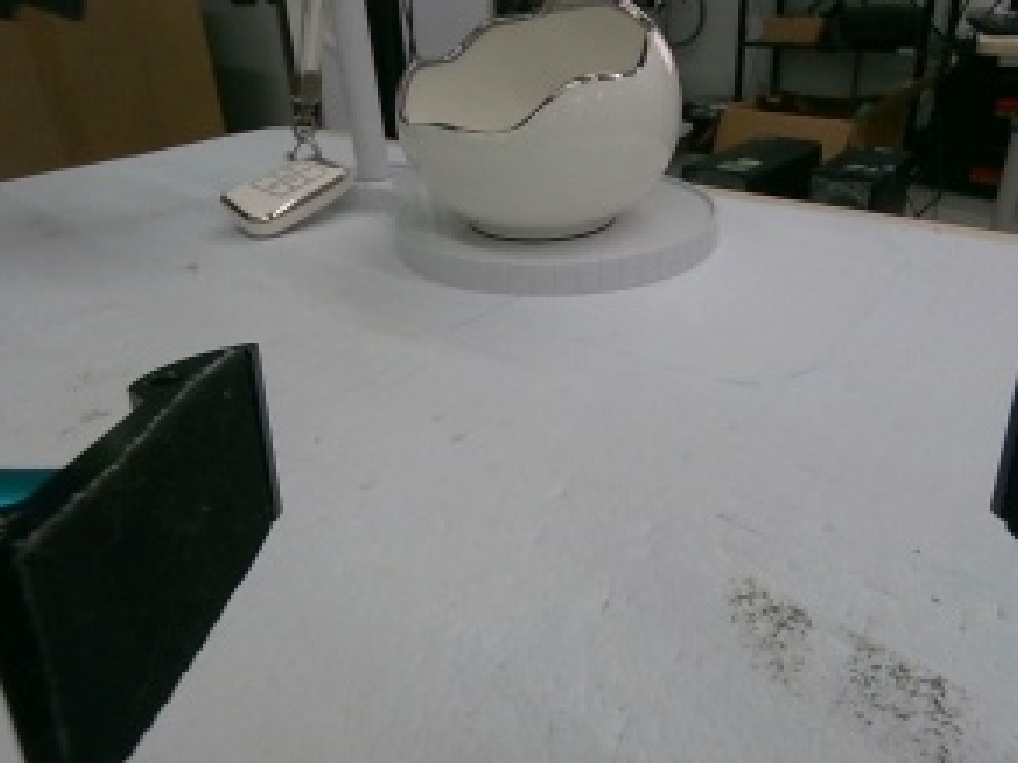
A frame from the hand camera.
- required jaw opening for the bowl (millimeters): 120
- the bowl z distance from camera (millimeters): 303
